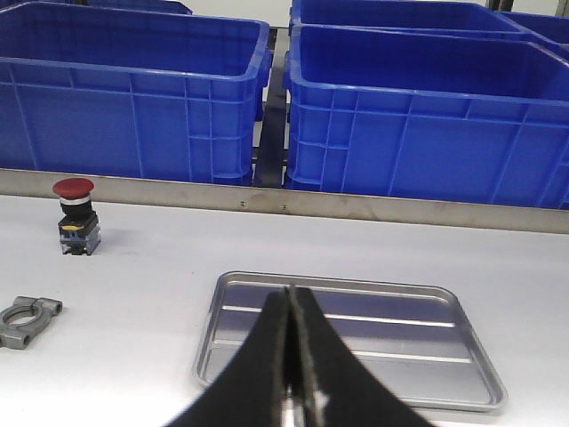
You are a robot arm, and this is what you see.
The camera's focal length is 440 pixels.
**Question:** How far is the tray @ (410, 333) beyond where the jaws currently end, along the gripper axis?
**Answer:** 23.0 centimetres

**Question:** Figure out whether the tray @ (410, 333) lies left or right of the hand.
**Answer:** right

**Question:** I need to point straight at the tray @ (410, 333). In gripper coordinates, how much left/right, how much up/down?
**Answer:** 11.0 centimetres to the right, 17.5 centimetres down

